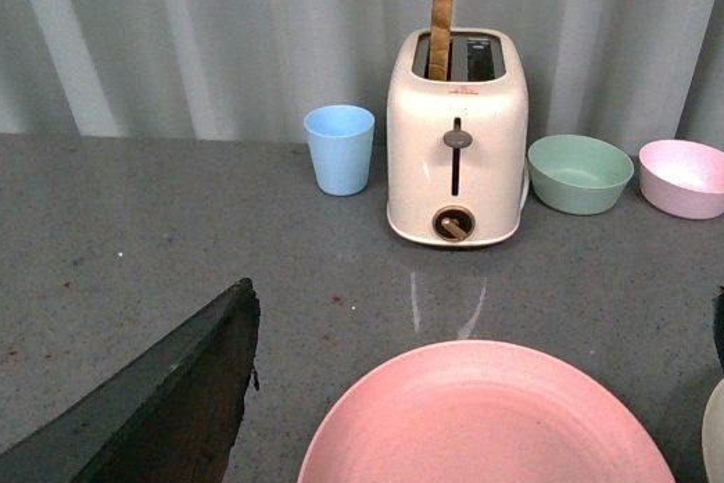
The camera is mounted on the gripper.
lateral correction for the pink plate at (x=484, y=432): right
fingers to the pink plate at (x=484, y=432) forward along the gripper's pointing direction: 17.3 cm
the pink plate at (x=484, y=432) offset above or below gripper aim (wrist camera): down: 27.9 cm
